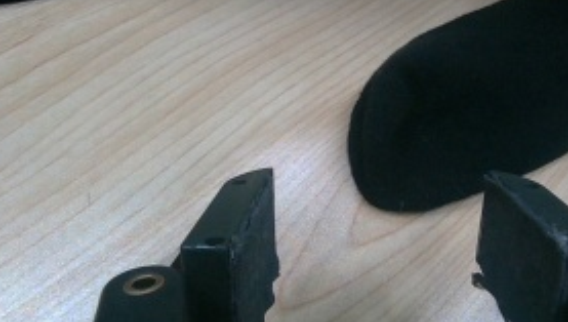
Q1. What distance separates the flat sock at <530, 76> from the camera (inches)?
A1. 6.7

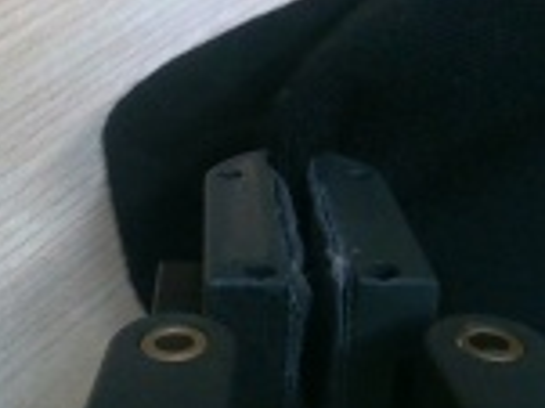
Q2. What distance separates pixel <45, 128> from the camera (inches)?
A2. 5.2

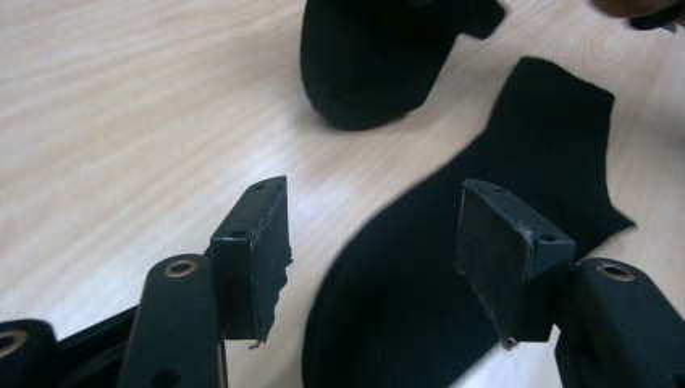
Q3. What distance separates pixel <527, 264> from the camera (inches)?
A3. 2.8

